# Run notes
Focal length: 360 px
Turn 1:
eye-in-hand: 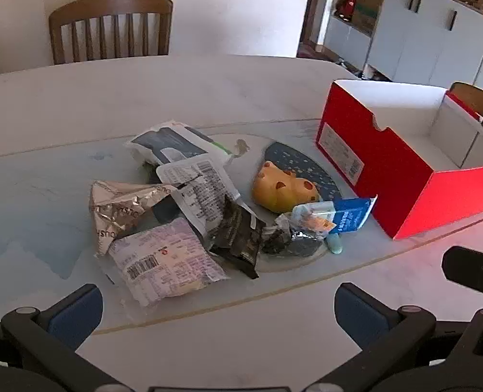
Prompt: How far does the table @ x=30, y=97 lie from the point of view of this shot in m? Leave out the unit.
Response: 0.545

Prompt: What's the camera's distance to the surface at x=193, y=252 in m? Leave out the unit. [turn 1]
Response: 0.314

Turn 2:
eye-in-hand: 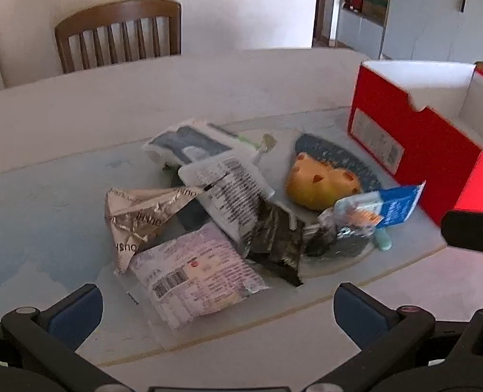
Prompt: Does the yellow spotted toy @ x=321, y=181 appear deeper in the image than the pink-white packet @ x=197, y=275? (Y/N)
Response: Y

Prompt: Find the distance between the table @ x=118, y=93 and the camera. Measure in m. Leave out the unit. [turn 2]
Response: 0.566

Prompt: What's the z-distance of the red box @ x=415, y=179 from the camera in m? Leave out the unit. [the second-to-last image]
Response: 0.364

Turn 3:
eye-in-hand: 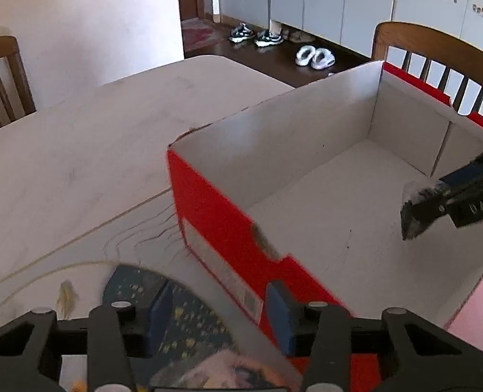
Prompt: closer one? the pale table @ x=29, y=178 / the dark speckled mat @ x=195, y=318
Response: dark speckled mat

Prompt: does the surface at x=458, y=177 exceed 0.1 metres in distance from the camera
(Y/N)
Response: Y

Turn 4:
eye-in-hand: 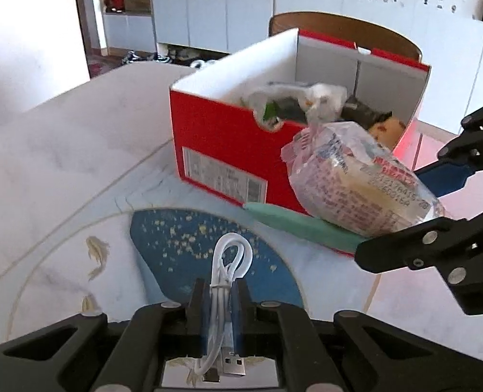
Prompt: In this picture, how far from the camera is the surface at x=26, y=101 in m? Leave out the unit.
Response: 1.102

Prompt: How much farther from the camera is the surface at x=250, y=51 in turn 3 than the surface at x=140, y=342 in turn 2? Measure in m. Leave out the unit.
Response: 2.228

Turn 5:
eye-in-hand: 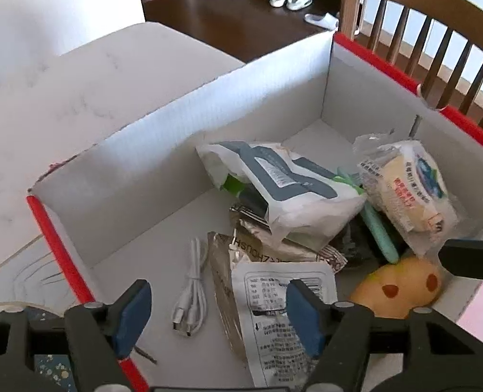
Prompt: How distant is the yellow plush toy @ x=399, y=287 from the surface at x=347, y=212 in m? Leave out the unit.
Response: 0.062

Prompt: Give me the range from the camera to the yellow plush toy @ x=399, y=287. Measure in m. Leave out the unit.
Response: 0.215

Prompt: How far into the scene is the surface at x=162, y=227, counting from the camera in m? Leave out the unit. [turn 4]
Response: 0.334

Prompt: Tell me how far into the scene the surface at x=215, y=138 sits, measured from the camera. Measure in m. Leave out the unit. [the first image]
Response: 0.518

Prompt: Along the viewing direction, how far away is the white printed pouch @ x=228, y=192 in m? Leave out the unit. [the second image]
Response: 0.331

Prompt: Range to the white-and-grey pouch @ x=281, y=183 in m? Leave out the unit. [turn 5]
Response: 0.223

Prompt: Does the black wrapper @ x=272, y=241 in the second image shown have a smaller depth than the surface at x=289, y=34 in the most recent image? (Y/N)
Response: Y

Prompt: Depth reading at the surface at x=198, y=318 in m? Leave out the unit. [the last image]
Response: 0.254

